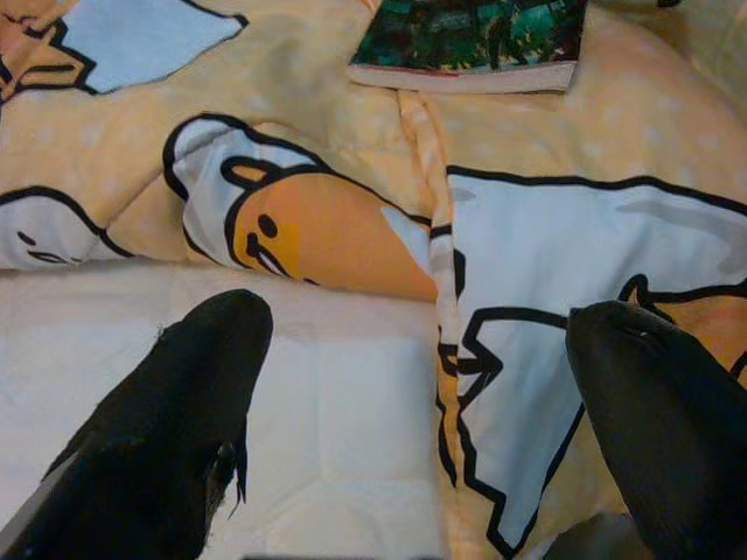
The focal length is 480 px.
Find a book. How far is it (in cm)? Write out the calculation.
Pixel: (473, 41)
Endpoints: (358, 46), (579, 46)
Size in pixels = 579 - 358 = 221 px
Physical size ~ 13.8 cm
Depth = focal length * physical size / size in pixels = 480 * 13.8 / 221 = 30.0 cm
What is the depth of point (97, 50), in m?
0.287
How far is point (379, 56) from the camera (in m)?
0.308
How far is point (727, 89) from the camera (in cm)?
30.8
